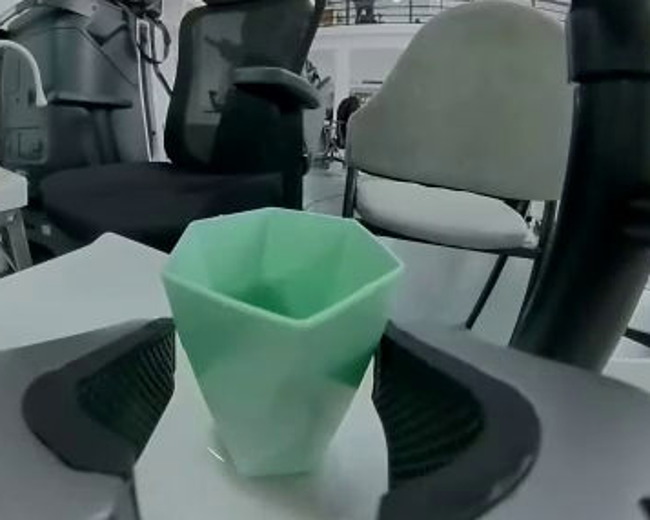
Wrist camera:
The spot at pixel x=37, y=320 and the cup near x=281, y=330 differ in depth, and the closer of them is the cup near x=281, y=330.
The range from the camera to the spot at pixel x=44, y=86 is 43.5cm.
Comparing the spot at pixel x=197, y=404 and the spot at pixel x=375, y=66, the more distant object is the spot at pixel x=375, y=66.
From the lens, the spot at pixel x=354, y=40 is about 397.6cm away.
